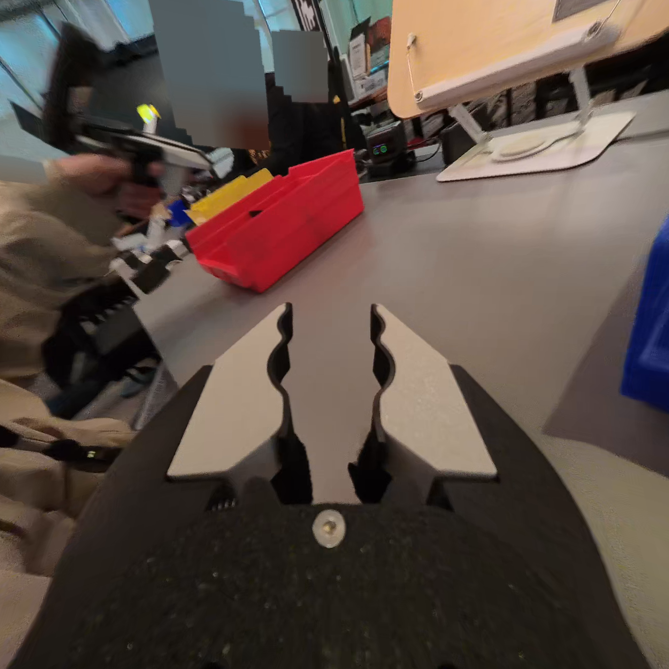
### Find the distance between the white stand seen at <561, 148> and the camera. Use inches.
16

### Figure out whether point <126, 370> or the red bin seen at <289, 224> is nearer the camera.
red bin seen at <289, 224>

### How far apart, point to point, are the white stand seen at <561, 148> and the red bin seen at <289, 224>? Use inches.
16

### How much is the distance from point <277, 169> to the bare table seen at <470, 253>? Use inches.
43

### Let me know the depth of the bare table seen at <470, 253>. Use inches.
12

### Estimate depth: point <32, 62>. Use inches.
131

### Which is closer to the camera if you compare point <277, 2> and point <602, 255>?
point <602, 255>

